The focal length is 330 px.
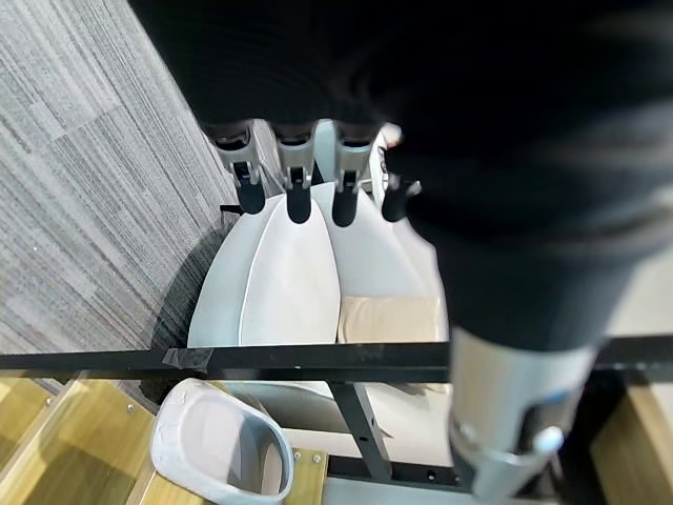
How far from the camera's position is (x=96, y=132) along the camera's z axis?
722mm

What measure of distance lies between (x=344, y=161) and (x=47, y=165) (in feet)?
2.52

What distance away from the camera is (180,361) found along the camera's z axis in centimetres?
34.9

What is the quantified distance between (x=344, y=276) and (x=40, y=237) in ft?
2.46

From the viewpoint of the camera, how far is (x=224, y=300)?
2.477 ft

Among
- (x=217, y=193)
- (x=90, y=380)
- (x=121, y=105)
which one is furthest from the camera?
(x=217, y=193)

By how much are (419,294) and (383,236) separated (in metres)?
0.26

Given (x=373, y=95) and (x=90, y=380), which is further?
(x=90, y=380)

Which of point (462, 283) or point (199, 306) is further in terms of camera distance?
point (199, 306)

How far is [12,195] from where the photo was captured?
1.874ft

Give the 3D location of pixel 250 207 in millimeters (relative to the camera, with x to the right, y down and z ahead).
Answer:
(-50, -36, 178)

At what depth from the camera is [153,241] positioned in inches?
33.05

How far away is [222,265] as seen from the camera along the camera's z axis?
0.85 metres

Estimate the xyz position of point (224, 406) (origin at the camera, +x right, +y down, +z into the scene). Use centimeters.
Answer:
(-12.9, 14.6, 36.0)

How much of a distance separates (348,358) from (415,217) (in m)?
0.25

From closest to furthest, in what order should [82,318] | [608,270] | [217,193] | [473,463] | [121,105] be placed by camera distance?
[608,270] < [473,463] < [82,318] < [121,105] < [217,193]

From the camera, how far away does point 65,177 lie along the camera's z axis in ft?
2.16

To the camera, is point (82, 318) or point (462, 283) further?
point (82, 318)

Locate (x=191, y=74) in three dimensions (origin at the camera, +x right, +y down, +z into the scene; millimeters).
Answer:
(-31, -42, 68)

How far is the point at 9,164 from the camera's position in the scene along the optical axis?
570 mm

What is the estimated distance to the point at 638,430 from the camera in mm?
215

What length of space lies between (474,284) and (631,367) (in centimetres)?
26.2
